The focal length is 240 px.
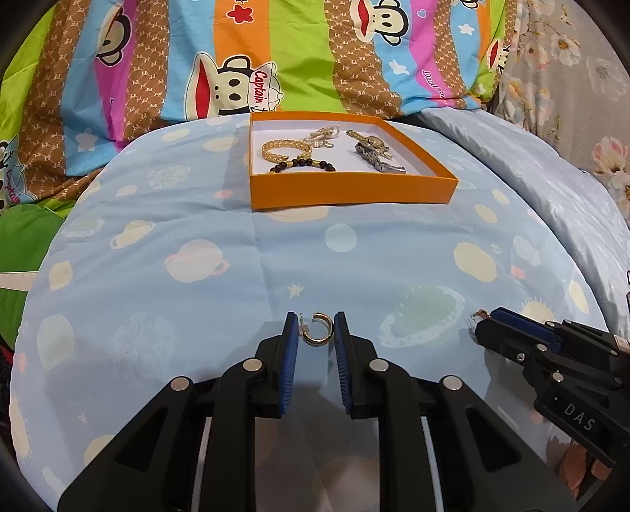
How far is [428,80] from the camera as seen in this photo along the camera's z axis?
1.741 feet

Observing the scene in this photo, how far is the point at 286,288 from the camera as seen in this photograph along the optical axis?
5.80 inches

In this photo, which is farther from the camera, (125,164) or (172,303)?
(125,164)

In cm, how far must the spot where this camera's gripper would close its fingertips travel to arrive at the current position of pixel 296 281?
3.0

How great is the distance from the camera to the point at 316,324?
13.2cm

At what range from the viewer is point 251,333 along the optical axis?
0.125 m

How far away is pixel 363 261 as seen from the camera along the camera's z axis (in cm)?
16.8

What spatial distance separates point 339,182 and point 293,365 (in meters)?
0.143

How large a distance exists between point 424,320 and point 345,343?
72 mm

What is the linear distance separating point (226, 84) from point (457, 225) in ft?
1.585

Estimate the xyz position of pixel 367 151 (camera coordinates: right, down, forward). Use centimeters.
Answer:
(6.6, -13.0, 27.7)

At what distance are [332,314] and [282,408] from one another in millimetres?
75

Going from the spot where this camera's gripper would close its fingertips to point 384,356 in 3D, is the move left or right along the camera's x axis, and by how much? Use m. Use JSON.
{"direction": "right", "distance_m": 0.039}

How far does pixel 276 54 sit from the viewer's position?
0.398m

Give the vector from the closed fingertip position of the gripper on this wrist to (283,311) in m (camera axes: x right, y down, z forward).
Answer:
(-0.018, -0.002, 0.006)

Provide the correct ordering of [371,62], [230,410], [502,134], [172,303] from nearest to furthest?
[230,410] < [172,303] < [371,62] < [502,134]

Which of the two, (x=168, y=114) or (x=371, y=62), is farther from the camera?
(x=371, y=62)

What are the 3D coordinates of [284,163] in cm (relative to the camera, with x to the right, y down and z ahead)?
(-3.1, -9.5, 23.7)

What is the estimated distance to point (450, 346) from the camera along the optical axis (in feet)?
0.412

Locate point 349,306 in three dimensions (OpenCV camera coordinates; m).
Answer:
(0.021, 0.031, 0.143)

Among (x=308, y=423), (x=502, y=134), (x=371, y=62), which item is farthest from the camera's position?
(x=502, y=134)

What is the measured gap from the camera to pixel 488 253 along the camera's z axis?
18.8cm

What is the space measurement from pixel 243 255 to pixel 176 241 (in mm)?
59

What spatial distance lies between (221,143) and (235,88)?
9.00 inches

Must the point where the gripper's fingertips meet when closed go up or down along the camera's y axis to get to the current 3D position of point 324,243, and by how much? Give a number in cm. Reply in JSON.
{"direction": "up", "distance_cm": 4.3}

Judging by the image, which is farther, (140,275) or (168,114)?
(168,114)

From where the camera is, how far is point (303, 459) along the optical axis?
83 millimetres
